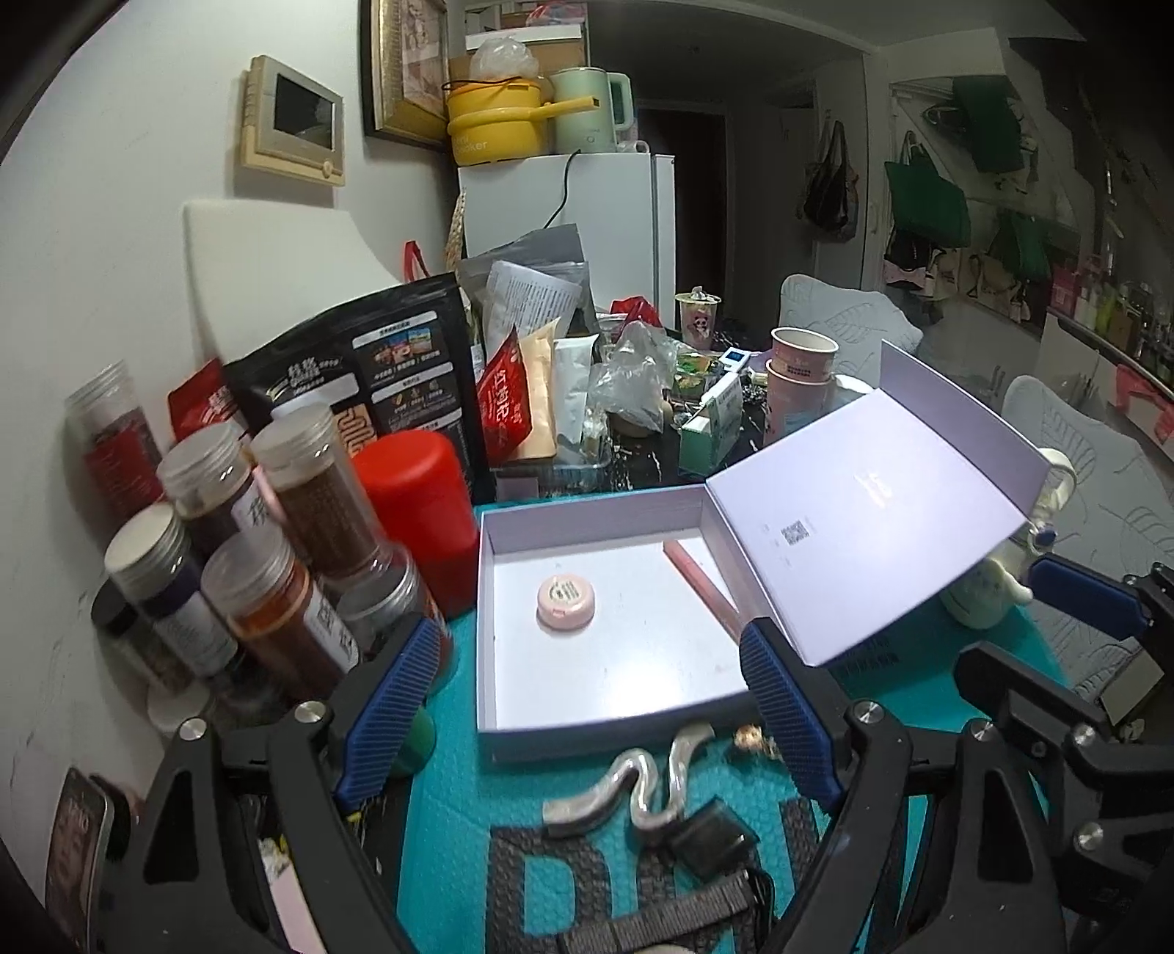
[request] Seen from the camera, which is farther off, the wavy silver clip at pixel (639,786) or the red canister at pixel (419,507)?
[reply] The red canister is further.
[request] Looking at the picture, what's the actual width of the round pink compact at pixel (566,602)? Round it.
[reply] Probably around 5 centimetres.
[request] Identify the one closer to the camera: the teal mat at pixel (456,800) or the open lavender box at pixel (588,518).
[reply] The teal mat is the nearer one.
